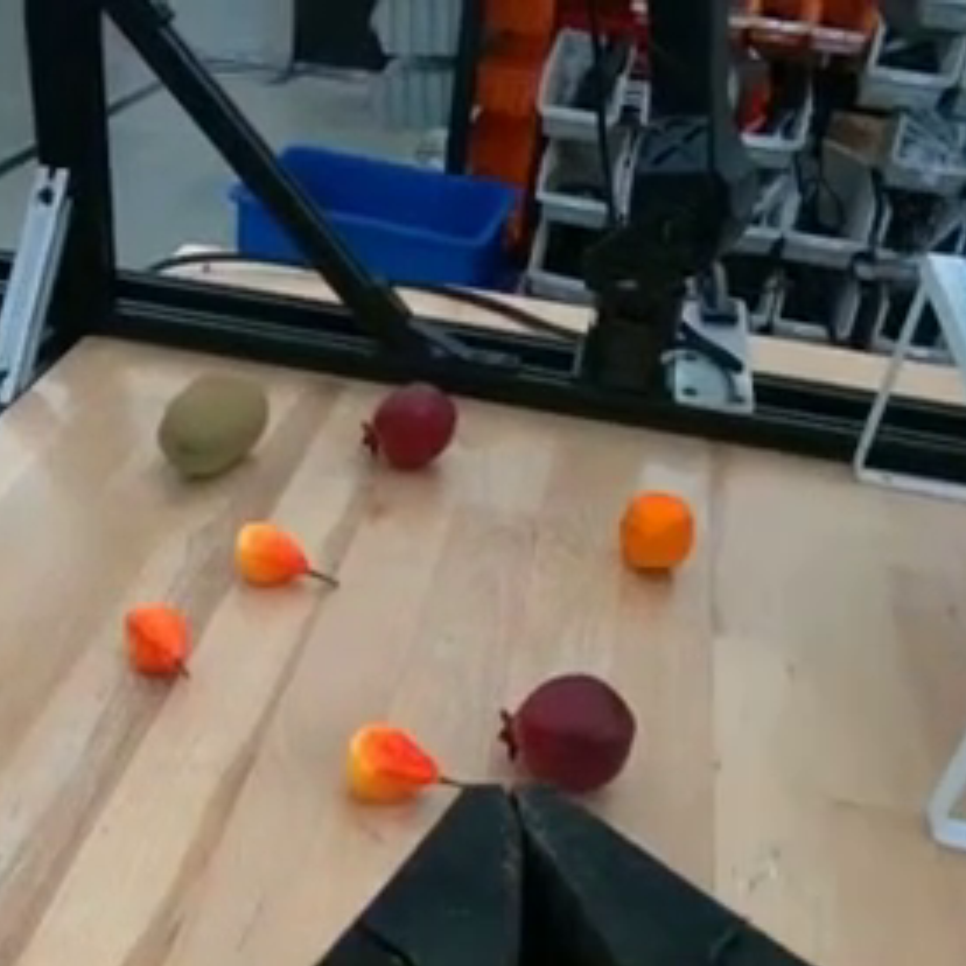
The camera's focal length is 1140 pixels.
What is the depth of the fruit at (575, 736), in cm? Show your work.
Physical size ≈ 4.5 cm
Opposite edges: (533, 694), (615, 776)
Size in pixels = √((615 − 533)² + (776 − 694)²) = 116 px
Depth = focal length × physical size ÷ size in pixels = 1140 × 4.5 ÷ 116 = 44.2 cm
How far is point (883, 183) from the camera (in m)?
2.055
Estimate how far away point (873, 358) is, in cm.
82.3
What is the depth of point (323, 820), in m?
0.438
